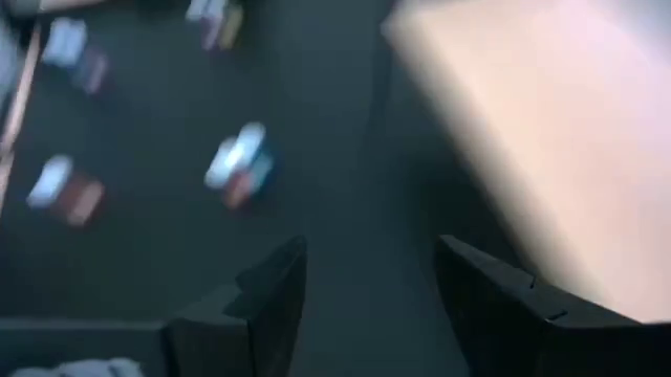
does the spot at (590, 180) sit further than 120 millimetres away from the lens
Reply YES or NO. YES
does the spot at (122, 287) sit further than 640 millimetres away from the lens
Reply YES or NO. NO
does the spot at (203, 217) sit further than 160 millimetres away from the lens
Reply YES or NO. YES
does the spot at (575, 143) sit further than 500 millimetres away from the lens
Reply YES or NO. NO
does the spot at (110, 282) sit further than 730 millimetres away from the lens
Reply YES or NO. NO
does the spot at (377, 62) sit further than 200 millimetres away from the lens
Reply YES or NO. YES
